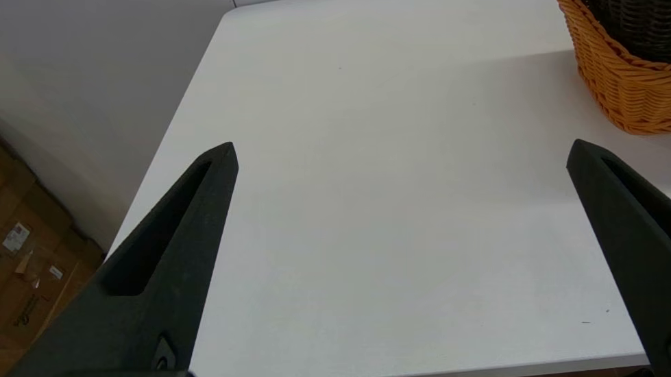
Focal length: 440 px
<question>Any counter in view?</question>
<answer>yes</answer>
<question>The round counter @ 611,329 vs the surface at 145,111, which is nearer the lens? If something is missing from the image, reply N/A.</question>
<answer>N/A</answer>
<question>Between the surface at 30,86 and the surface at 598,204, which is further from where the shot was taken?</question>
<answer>the surface at 30,86</answer>
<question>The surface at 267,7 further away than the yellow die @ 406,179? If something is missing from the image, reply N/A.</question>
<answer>N/A</answer>
